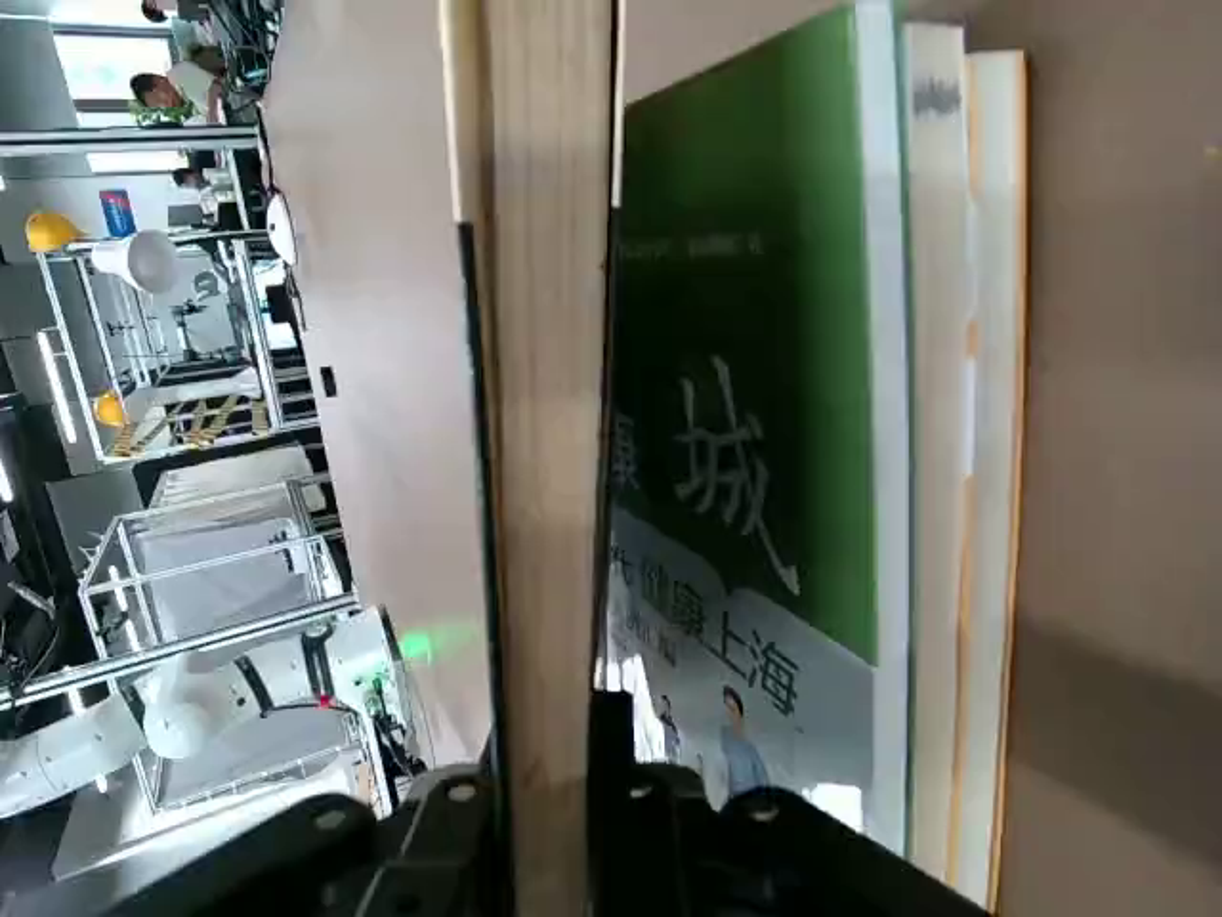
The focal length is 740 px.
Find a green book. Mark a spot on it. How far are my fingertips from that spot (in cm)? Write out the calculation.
Where the fingertips would meet: at (572, 721), depth ≈ 15.6 cm
Green book: at (760, 367), depth ≈ 15.3 cm
Forward = object depth - fingertip depth = 15.3 - 15.6 = -0.3 cm
Right of the fingertips ≈ 3.9 cm
Down from the fingertips ≈ -7.4 cm
Distance = sqrt(forward^2 + right^2 + down^2) = sqrt((-0.3)^2 + 3.9^2 + (-7.4)^2) = 8.4 cm
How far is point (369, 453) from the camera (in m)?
1.11
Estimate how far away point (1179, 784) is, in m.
0.14
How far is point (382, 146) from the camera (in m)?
0.62
